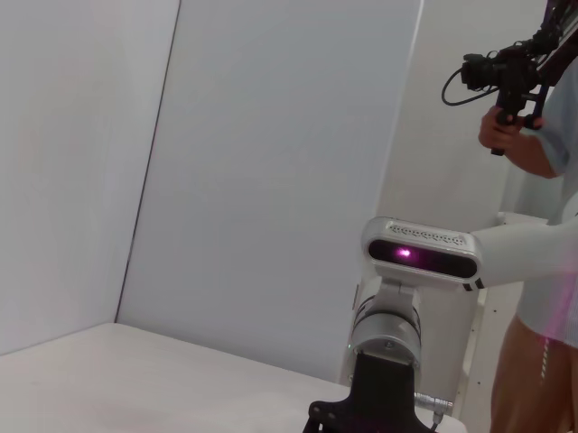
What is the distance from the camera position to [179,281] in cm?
94.2

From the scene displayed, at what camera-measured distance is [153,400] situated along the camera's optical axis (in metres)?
0.659

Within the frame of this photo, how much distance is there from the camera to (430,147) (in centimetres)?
191.0

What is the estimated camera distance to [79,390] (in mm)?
648

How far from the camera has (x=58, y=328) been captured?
2.631 feet

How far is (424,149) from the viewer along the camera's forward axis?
1.911m

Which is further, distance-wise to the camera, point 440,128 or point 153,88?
point 440,128

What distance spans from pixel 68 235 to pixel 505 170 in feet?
5.120

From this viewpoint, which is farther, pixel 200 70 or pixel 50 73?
pixel 200 70

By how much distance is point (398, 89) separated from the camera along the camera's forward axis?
2.960 ft

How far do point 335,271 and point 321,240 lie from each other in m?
0.057

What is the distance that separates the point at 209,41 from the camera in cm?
92.1

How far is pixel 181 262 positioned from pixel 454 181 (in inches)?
49.30

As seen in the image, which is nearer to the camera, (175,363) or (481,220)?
(175,363)

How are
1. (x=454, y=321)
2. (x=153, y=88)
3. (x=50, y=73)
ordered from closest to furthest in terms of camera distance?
(x=50, y=73)
(x=153, y=88)
(x=454, y=321)

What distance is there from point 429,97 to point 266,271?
1218mm

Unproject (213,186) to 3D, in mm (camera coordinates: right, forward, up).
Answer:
(-118, 932, 56)

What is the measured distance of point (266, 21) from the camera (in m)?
0.911

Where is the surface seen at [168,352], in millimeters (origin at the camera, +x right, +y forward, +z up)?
(-177, 854, -207)

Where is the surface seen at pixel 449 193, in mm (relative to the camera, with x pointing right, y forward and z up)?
(576, 1913, 89)

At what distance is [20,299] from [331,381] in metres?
0.492

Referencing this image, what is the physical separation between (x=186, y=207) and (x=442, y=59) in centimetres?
130.0

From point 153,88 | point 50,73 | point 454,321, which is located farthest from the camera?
point 454,321
